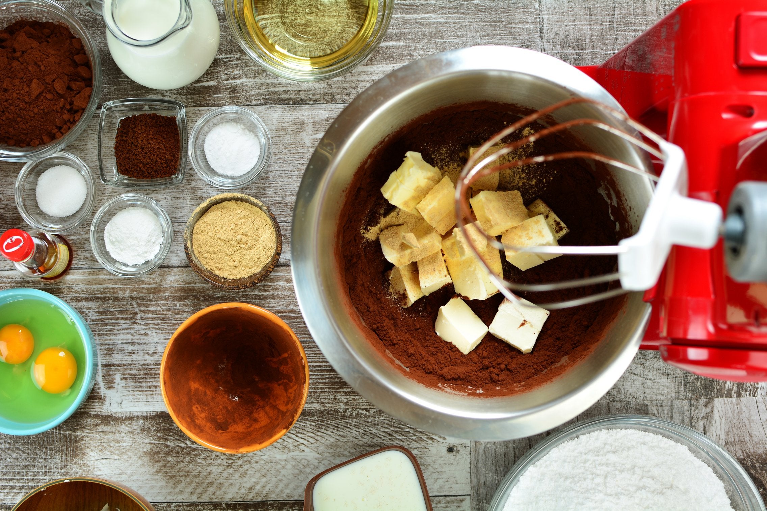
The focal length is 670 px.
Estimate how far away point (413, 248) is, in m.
0.438
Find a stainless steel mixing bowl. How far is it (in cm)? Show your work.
Position in the image: (328, 202)
Edges: (445, 52), (463, 435)
Span in pixels = sqrt((463 - 445)^2 + (435 - 52)^2) = 383 px
True span ≈ 22.3 cm
Distance = focal length * true span / span in pixels = 670 * 22.3 / 383 = 39.0 cm
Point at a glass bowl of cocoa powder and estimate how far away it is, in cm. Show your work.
Position in the image: (142, 142)
Edges: (110, 185), (173, 100)
Span in pixels = sqrt((173 - 110)^2 + (185 - 100)^2) = 106 px
True span ≈ 7.7 cm
Distance = focal length * true span / span in pixels = 670 * 7.7 / 106 = 48.7 cm
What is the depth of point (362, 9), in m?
0.493
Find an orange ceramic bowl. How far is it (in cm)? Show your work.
Position in the image: (235, 377)
Edges: (201, 310), (267, 445)
Span in pixels = sqrt((267 - 201)^2 + (445 - 310)^2) = 150 px
True span ≈ 10.5 cm
Distance = focal length * true span / span in pixels = 670 * 10.5 / 150 = 46.9 cm
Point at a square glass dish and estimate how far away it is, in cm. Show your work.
Position in the image: (111, 133)
Edges: (105, 184), (165, 100)
Span in pixels = sqrt((165 - 105)^2 + (184 - 100)^2) = 103 px
True span ≈ 7.7 cm
Distance = focal length * true span / span in pixels = 670 * 7.7 / 103 = 50.1 cm
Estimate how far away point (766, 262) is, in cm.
29.9
